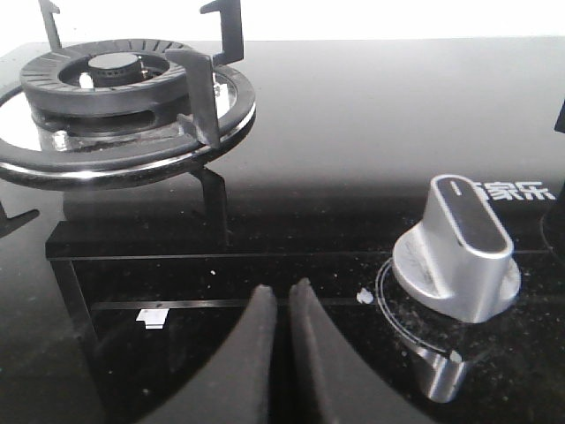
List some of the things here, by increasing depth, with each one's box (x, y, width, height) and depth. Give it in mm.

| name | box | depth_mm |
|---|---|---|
| silver stove knob | [393, 175, 128, 148] | 142 |
| black gas burner | [0, 0, 255, 189] | 264 |

